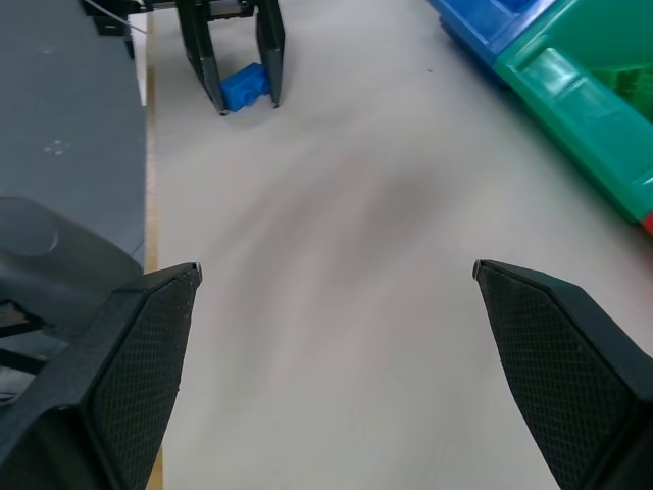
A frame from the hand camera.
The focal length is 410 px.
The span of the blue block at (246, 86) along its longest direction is 3 cm.
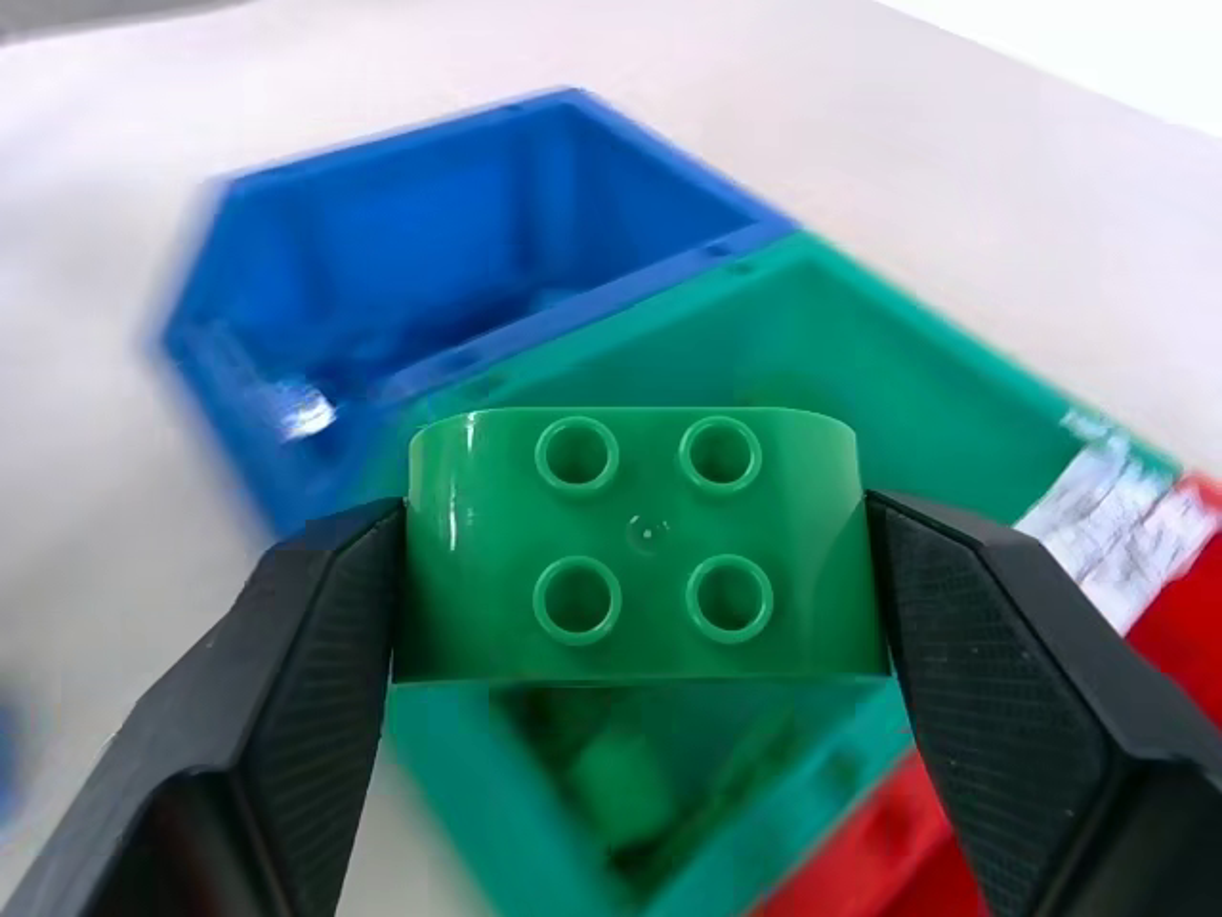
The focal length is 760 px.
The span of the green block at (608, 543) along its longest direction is 6 cm.
